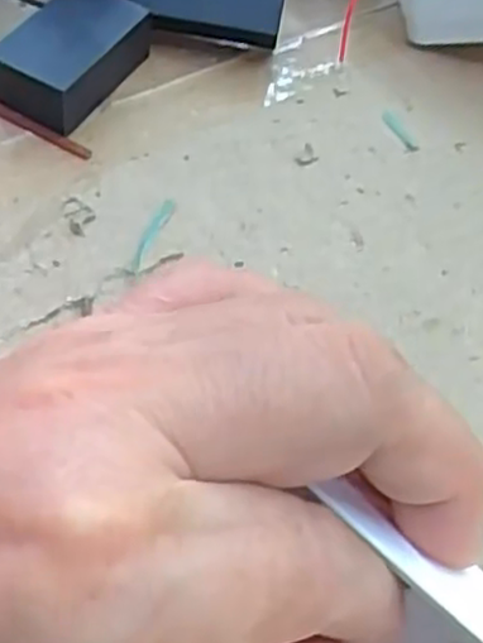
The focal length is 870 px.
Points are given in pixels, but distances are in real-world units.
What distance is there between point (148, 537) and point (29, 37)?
198 millimetres

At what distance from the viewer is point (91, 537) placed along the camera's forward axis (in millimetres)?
102

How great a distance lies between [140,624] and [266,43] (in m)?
0.227

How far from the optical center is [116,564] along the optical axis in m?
0.103

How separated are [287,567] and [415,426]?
28mm

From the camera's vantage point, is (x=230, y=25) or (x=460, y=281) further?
(x=230, y=25)

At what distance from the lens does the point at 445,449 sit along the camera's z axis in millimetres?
132

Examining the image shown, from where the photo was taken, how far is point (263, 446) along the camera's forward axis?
0.394ft

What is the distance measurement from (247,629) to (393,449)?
0.113 ft

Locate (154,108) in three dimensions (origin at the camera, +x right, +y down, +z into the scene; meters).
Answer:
(-0.027, -0.067, 0.274)

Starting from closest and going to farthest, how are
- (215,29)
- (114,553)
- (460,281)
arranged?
(114,553)
(460,281)
(215,29)

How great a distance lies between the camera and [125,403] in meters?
0.115

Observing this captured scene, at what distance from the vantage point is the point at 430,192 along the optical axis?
0.882 feet

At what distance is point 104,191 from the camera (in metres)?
0.252

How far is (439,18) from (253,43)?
0.062 m

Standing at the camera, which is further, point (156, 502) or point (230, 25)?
point (230, 25)

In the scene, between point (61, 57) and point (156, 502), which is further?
point (61, 57)

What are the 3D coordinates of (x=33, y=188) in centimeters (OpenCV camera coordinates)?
(-6.0, -3.8, 24.8)

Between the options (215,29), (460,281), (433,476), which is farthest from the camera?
(215,29)

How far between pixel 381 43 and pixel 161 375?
0.741ft

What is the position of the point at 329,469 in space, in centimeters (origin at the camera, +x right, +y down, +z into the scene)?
(1.3, 2.2, 12.8)

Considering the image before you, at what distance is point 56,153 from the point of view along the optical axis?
0.257 metres

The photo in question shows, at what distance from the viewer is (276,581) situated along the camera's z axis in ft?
0.377
